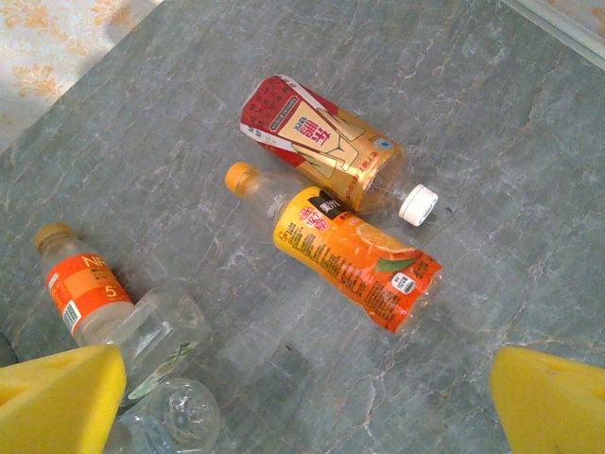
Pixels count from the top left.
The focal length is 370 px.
Prompt: Compared with the red-label bottle at x=322, y=142, which side is the orange label on in the image, left or right?
1. right 2. left
Response: 2. left

Prompt: Determine whether the orange-label bottle at x=359, y=260 lies to the right or left of the gripper in image coordinates.
1. left 2. right
Response: 2. right

Prompt: Considering only the image's vertical axis, to reach the red-label bottle at x=322, y=142, which way does the orange-label bottle at x=359, y=260 need to move?
1. up 2. down
Response: 1. up

